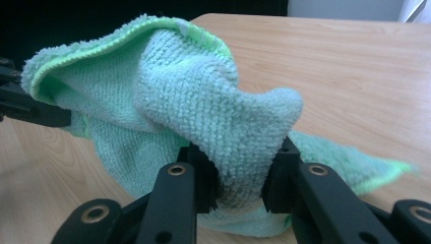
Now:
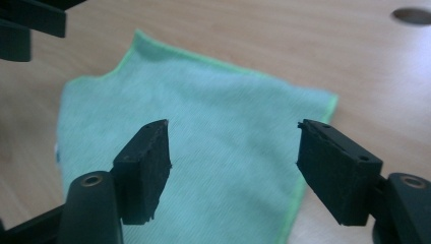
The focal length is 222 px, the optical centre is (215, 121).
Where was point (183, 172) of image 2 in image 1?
hidden
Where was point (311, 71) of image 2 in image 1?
[359, 104]
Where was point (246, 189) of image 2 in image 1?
hidden
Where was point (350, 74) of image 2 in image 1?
[401, 106]
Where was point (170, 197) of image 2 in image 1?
hidden
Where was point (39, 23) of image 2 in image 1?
moved
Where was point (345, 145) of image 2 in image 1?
on the gripper
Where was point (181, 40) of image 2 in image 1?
hidden
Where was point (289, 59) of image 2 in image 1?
[334, 93]
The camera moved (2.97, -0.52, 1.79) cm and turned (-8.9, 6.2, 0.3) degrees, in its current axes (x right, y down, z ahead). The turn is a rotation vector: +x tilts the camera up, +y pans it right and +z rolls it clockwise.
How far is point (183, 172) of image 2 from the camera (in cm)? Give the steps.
Same point in image 1: hidden, so can't triangulate
Estimated depth ≈ 18.0 cm
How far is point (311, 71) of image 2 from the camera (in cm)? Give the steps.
Same point in image 1: (359, 104)
Lens distortion: small
With the camera's turn undone = (359, 104) rotated by (8.9, -6.2, -0.3) degrees = (330, 70)
Shift in x = 330 − 311 = 19 px
Pixels from centre = 330 − 215 = 115 px
Depth = (focal length × move right − pixels from centre × move ahead) ÷ shift = (222 × 2.97 − 115 × 1.79) ÷ 19 = (659.34 − 205.85) ÷ 19 = 453.49 ÷ 19 = 23.9 cm
